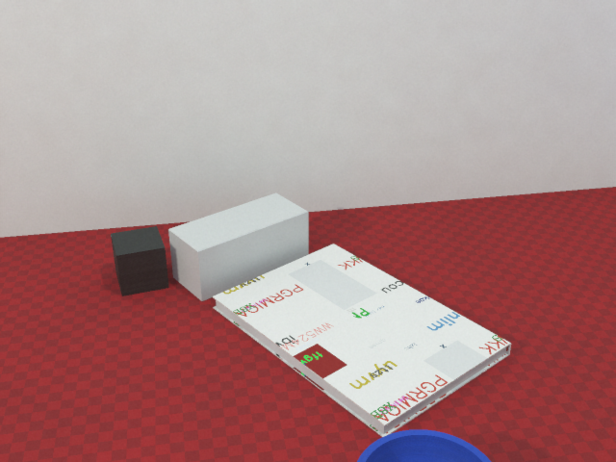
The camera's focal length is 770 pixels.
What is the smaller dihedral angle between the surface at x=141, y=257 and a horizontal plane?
89 degrees.
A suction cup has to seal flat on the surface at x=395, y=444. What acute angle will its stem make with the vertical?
83 degrees.
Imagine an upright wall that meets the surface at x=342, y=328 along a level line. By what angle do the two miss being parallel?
90 degrees.
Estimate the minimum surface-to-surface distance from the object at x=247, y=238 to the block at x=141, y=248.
0.6 cm.
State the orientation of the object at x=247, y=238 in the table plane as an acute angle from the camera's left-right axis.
38 degrees.
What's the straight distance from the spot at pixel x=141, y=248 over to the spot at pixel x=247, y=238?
8.8 cm.
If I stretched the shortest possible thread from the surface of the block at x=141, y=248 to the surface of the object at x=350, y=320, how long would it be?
5.1 cm.
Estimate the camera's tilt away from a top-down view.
61 degrees.
